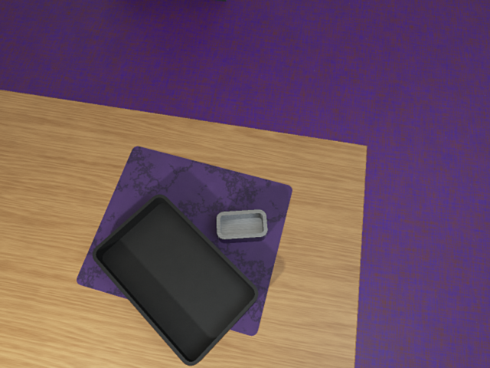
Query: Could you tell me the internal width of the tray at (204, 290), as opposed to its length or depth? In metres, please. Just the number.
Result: 0.16
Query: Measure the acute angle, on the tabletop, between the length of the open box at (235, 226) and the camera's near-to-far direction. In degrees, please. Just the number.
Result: 85
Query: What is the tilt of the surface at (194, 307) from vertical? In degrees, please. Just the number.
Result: 90
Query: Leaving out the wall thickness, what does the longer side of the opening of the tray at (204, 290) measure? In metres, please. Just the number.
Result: 0.26
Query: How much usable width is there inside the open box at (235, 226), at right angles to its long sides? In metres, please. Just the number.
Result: 0.04
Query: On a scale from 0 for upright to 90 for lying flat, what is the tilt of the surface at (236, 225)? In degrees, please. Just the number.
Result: 90
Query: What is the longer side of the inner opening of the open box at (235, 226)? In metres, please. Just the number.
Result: 0.08
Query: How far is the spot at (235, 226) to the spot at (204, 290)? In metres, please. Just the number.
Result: 0.14
